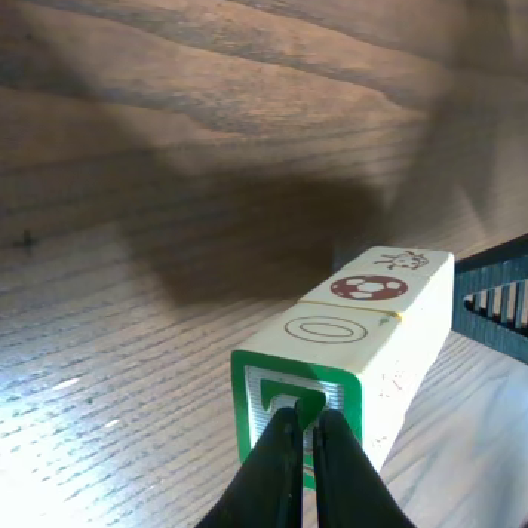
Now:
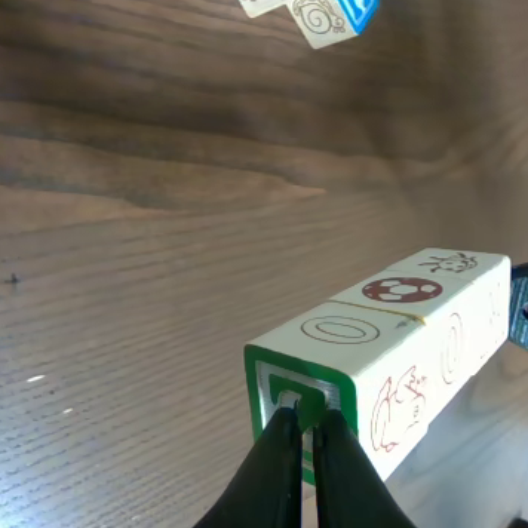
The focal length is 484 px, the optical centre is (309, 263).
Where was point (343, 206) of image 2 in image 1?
[445, 136]
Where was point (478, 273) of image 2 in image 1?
moved
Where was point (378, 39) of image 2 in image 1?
out of view
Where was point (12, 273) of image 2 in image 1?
[25, 230]
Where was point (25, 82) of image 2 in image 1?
out of view
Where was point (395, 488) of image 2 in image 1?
[463, 464]
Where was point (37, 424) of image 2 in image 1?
[72, 446]
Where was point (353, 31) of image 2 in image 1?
out of view
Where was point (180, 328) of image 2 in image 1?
[255, 301]
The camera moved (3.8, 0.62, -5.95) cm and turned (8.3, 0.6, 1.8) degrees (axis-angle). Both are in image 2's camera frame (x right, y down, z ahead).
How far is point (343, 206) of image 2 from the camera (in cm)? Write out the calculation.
Same point in image 1: (445, 136)
Lens distortion: small
Without the rotation = (445, 136) rotated by (-8.3, -0.6, -1.8) degrees = (433, 205)
Disparity in x = 433 - 343 = 90 px
Pixels from centre = 433 - 309 = 124 px
Depth = (focal length · move right - pixels from centre · move ahead) / disparity = (484 · 3.8 - 124 · (-5.95)) / 90 = (1839.2 - (-737.8)) / 90 = 2577 / 90 = 28.6 cm
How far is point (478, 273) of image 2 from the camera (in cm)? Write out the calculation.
Same point in image 1: it moved, so can't triangulate
Estimated depth ≈ 13.8 cm
